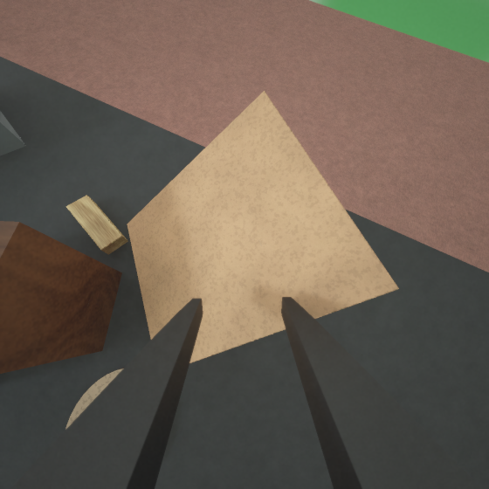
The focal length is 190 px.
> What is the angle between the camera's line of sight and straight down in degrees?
~24 deg
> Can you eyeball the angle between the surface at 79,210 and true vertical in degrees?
~90 deg
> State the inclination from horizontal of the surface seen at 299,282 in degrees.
~38 deg
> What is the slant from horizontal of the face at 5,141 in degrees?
~90 deg
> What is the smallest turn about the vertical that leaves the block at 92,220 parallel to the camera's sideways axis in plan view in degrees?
~45 deg
